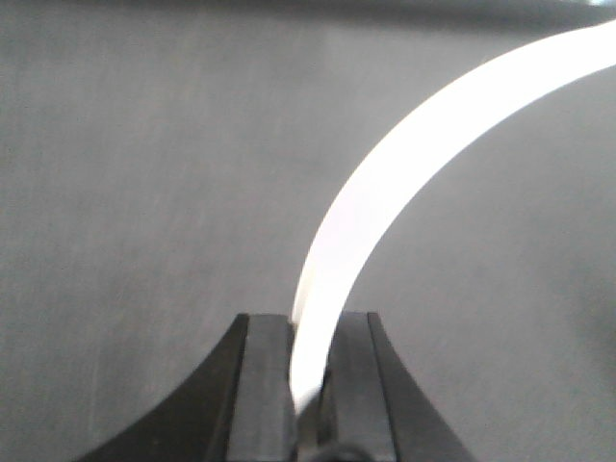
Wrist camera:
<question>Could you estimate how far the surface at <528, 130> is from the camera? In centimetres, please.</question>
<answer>71.4</answer>
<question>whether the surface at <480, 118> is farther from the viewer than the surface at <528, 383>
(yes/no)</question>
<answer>no</answer>
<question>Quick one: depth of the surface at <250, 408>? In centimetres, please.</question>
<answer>8.3</answer>
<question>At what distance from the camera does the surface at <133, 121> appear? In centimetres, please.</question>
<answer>57.0</answer>
